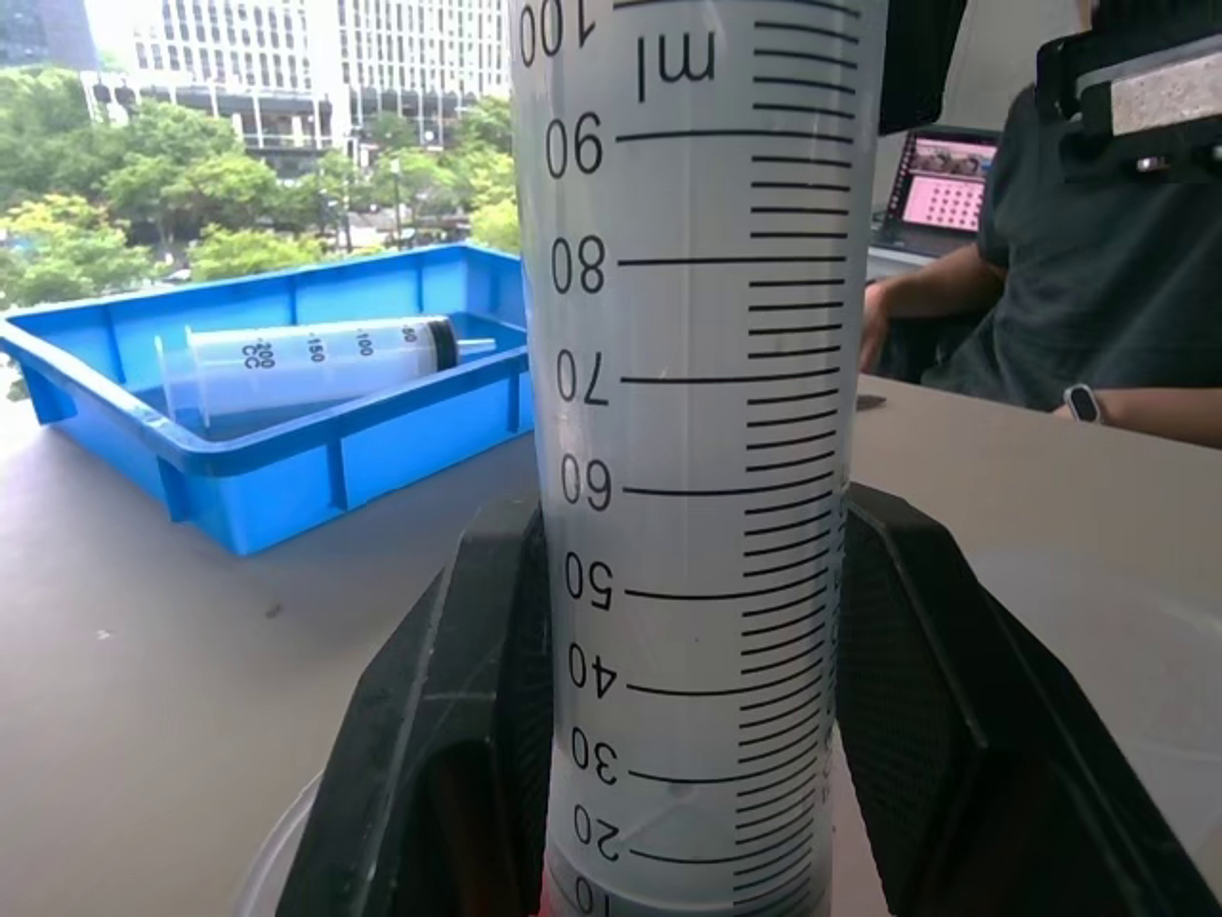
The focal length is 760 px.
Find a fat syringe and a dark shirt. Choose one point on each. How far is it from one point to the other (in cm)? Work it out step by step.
Fat syringe: pixel (316, 363), depth ≈ 39.3 cm
Dark shirt: pixel (1070, 289), depth ≈ 85.0 cm
Difference across the image ≈ 68.8 cm
Depth difference = 85.0 − 39.3 = 45.7 cm
Total distance = √(difference across the image² + depth difference²) = √(68.8² + 45.7²) = 82.6 cm
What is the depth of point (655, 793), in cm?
8.0
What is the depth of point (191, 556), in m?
0.298
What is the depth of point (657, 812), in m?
0.080
